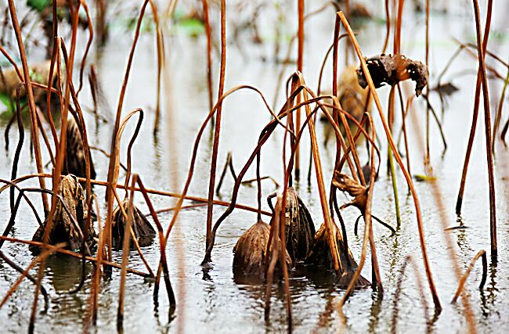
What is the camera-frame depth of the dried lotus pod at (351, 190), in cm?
338.7
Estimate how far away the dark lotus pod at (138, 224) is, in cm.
366.0
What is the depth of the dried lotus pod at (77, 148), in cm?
398.9
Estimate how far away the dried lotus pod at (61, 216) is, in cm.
359.5
